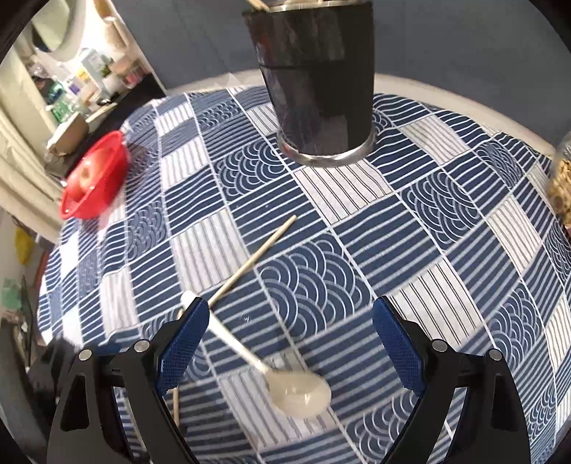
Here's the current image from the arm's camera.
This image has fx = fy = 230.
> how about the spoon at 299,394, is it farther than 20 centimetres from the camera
no
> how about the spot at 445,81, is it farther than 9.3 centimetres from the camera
yes
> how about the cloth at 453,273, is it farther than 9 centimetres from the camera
yes
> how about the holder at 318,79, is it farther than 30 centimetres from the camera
no
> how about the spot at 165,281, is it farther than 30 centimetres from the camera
no
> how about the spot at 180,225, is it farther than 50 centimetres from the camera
no
